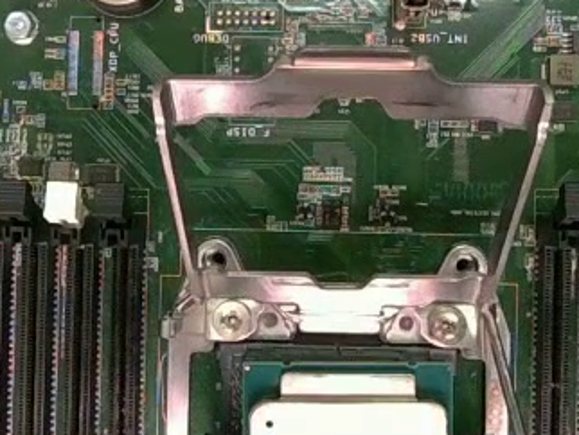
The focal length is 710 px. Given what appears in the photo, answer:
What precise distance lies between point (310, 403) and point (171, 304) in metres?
0.038

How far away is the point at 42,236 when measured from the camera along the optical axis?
0.518 feet

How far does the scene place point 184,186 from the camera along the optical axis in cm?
16.2

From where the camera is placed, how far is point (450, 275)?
158 millimetres

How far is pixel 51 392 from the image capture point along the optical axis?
0.162m

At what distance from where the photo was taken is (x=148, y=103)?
0.162 metres

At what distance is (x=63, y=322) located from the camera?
0.161 m

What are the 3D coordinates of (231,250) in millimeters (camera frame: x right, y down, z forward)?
(-13, 7, 161)

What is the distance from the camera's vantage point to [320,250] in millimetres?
160

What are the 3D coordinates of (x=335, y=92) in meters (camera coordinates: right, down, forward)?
(0.010, -0.028, 0.158)

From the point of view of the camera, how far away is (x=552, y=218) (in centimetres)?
15.5

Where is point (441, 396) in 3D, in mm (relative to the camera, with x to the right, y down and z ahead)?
(33, 38, 153)

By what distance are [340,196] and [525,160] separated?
0.042 metres

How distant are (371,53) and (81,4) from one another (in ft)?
0.221

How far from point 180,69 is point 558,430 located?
11.6 cm

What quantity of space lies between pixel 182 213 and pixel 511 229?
0.241 ft

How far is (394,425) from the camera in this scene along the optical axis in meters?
0.150

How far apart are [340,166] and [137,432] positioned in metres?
0.075
